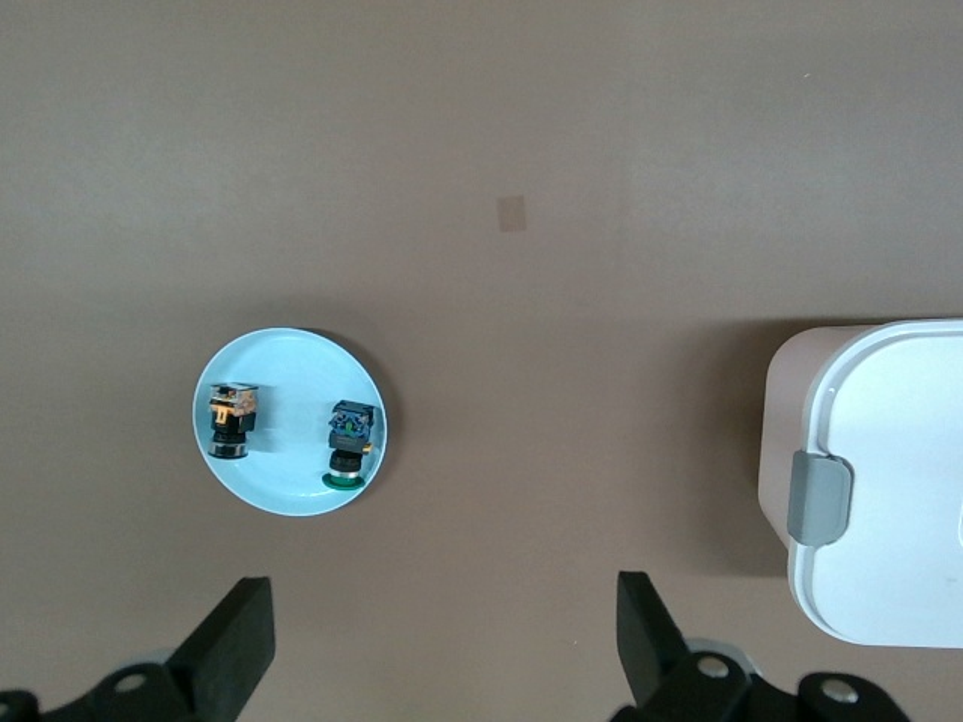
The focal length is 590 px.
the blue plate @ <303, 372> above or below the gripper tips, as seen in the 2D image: above
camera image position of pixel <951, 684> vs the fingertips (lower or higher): lower
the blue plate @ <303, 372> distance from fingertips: 0.41 m
